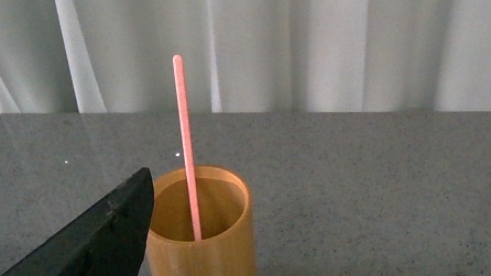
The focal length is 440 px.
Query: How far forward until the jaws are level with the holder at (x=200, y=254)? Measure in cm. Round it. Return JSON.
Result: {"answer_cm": 12}
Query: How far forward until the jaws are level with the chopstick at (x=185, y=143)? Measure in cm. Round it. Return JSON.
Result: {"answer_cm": 20}
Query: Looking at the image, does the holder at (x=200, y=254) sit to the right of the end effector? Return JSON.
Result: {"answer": false}
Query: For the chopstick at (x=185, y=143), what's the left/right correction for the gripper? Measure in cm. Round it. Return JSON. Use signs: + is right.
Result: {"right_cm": -9}
